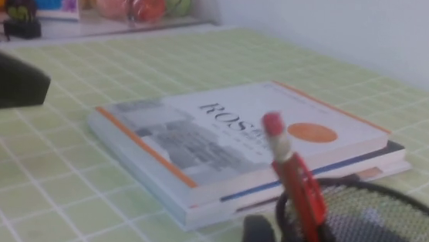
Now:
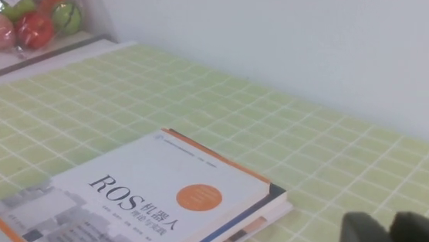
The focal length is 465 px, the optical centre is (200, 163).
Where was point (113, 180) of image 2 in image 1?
[222, 107]
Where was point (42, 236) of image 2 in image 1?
[152, 134]
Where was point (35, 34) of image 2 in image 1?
[148, 7]
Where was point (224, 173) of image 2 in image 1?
[338, 119]
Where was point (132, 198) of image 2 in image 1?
[241, 123]
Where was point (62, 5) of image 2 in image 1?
out of view
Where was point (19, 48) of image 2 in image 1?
[131, 17]
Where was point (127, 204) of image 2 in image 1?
[236, 126]
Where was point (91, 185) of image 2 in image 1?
[200, 107]
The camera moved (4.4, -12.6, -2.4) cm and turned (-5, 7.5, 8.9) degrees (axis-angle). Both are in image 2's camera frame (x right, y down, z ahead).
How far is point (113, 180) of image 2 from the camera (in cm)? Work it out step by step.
In image 1: (222, 107)
Lens distortion: small
Without the rotation = (222, 107) rotated by (5, -7.5, -8.9) degrees = (149, 67)
Shift in y = 67 − 180 = -113 px
Pixels from centre = 67 − 163 = -96 px
Depth = (focal length × move down − pixels from centre × move ahead) / shift = (465 × (-12.6) − (-96) × (-2.4)) / (-113) = (-5859 − 230.4) / (-113) = -6089.4 / (-113) = 53.9 cm
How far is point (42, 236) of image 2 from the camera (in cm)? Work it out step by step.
In image 1: (152, 134)
Lens distortion: small
Without the rotation = (152, 134) rotated by (5, -7.5, -8.9) degrees = (81, 105)
Shift in y = 105 − 236 = -131 px
Pixels from centre = 105 − 163 = -58 px
Depth = (focal length × move down − pixels from centre × move ahead) / shift = (465 × (-12.6) − (-58) × (-2.4)) / (-131) = (-5859 − 139.2) / (-131) = -5998.2 / (-131) = 45.8 cm
